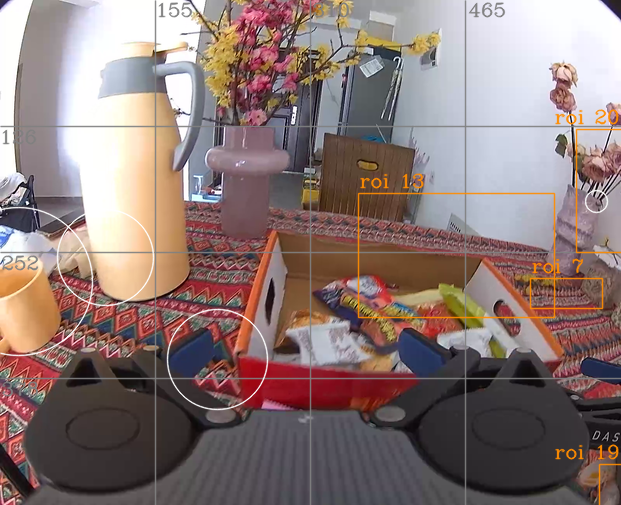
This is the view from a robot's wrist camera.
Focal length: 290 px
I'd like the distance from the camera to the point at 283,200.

3.296 meters

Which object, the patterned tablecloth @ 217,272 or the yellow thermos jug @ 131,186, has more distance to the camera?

the patterned tablecloth

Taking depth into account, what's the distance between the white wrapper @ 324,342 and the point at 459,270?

0.275 meters

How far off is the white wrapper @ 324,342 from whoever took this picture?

0.251 meters

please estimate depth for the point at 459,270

0.406 meters

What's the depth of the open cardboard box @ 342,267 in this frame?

0.409 meters

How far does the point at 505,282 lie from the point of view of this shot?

0.332 meters

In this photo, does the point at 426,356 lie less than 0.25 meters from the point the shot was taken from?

yep

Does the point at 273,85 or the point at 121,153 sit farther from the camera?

the point at 273,85

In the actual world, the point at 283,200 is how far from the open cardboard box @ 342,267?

2.985 meters

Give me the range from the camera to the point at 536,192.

0.845 meters

